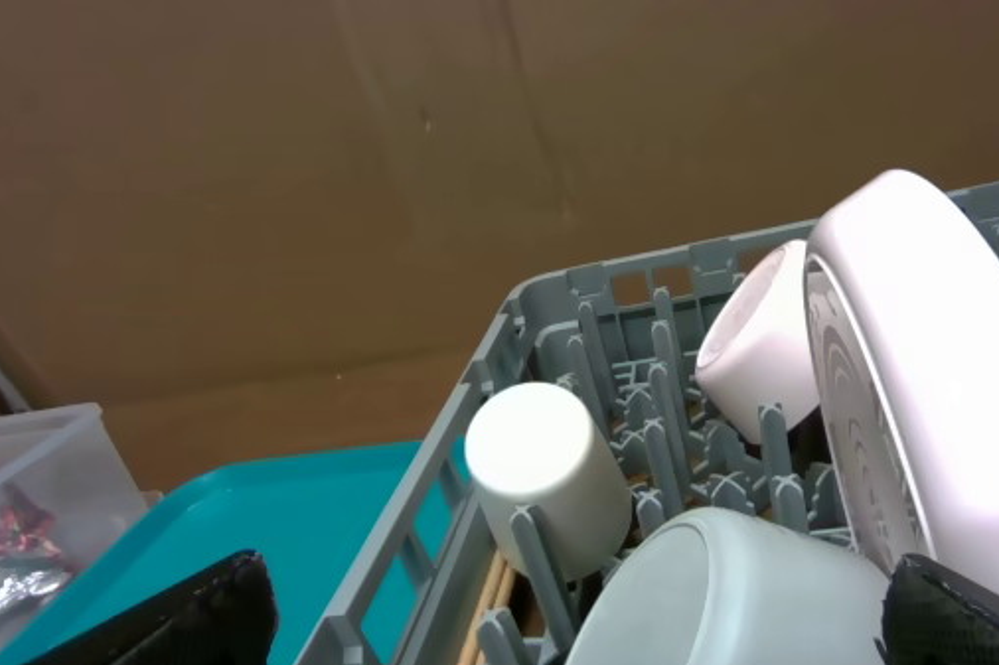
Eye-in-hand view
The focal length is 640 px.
> What lateral offset separates the white bowl at (741, 612) from the gripper's fingertips, in cm? No need to be exact. Use signs: + is right.
+4
> How big a vertical shift, in the gripper's own frame, aims the gripper at the white bowl at (741, 612), in cm? No need to be exact. Positive means down.
+5
> Need depth of the white bowl at (741, 612) from the camera. (Unit: cm) No need to be exact.
16
